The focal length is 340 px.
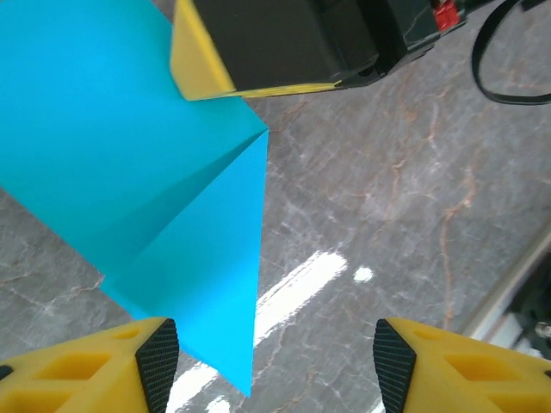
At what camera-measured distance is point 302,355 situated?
0.224 m

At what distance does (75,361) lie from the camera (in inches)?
2.79

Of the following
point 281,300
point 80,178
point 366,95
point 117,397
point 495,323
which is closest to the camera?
point 117,397

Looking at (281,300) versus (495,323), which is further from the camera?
(495,323)

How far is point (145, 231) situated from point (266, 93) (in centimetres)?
7.1

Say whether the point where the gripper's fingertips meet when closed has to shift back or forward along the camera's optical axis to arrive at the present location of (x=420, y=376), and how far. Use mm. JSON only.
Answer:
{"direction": "back", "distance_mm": 27}

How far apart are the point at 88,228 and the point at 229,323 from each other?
68 millimetres

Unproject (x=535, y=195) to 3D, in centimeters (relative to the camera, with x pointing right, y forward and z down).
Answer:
(26.0, 33.0, -1.1)

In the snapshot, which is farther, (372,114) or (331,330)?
(372,114)

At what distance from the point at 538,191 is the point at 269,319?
30.2cm

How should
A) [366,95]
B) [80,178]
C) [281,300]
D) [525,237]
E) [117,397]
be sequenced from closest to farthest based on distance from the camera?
[117,397], [80,178], [281,300], [366,95], [525,237]

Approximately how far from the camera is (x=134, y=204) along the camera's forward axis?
13.1cm

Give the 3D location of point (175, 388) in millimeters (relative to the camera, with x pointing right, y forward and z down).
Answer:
(-55, 192, 103)

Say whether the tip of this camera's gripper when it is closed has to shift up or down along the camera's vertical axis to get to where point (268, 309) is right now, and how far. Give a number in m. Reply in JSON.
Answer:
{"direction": "down", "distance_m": 0.030}

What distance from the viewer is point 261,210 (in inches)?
5.71

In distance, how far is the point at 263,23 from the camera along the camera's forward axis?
10.2 centimetres

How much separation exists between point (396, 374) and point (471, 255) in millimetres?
256

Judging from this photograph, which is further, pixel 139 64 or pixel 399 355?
pixel 139 64

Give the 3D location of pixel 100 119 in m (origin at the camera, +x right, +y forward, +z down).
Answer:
(-0.065, 0.128, -0.034)

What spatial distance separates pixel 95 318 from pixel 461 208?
0.936 ft

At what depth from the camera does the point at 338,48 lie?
0.340ft

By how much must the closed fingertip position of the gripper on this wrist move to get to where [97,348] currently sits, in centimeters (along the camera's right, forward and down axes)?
(-3.8, -2.2, -0.5)

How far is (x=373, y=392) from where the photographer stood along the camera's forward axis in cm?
24.4

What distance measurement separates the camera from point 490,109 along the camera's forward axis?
31.0 cm

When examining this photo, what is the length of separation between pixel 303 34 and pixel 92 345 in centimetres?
9.8

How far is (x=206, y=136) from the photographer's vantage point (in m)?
0.140

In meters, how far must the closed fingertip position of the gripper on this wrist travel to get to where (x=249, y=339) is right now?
0.062
